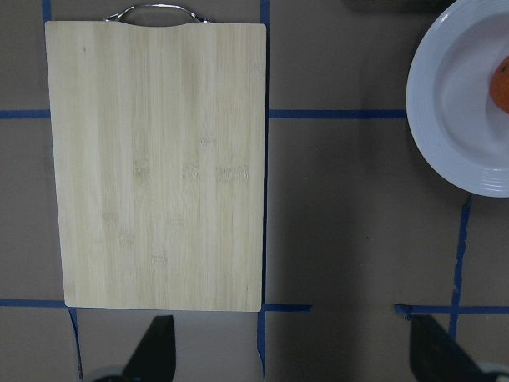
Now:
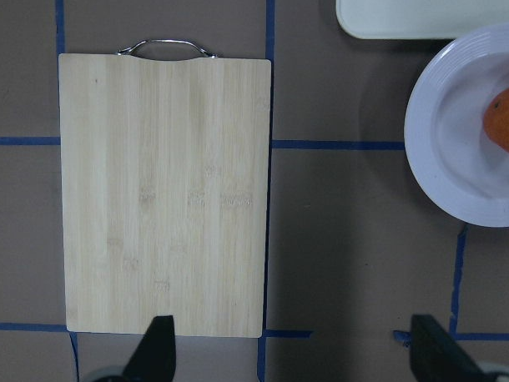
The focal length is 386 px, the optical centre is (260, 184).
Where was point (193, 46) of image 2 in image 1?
[184, 10]
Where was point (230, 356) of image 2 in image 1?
[230, 330]
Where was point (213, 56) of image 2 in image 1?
[205, 21]
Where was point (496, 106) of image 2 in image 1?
[503, 69]
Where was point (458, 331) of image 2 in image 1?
[461, 304]
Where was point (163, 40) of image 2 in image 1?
[153, 5]
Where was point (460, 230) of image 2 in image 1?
[464, 201]
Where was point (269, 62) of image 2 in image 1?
[263, 26]
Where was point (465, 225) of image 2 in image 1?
[469, 196]
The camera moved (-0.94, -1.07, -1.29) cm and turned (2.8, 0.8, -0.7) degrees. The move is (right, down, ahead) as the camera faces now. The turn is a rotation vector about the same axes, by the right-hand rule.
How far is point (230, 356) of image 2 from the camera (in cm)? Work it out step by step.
Match in image 1: (230, 330)
Lens distortion: small
Corrected for the turn = (230, 330) rotated by (-2.8, -0.8, 0.7) degrees = (222, 352)
Shift in x = 222 − 230 = -8 px, too small to triangulate
Depth by eye ≈ 48.8 cm
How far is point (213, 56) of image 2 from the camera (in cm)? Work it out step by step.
Match in image 1: (205, 21)
Lens distortion: small
Corrected for the turn = (205, 21) rotated by (-2.8, -0.8, 0.7) degrees = (202, 42)
Shift in y = 42 − 56 = -14 px
Pixels from centre = 42 − 184 = -142 px
Depth = (focal length × move down − pixels from centre × move ahead) ÷ shift = (386 × (-1.07) − (-142) × (-1.29)) ÷ (-14) = (-413.02 − 183.18) ÷ (-14) = -596.2 ÷ (-14) = 42.6 cm
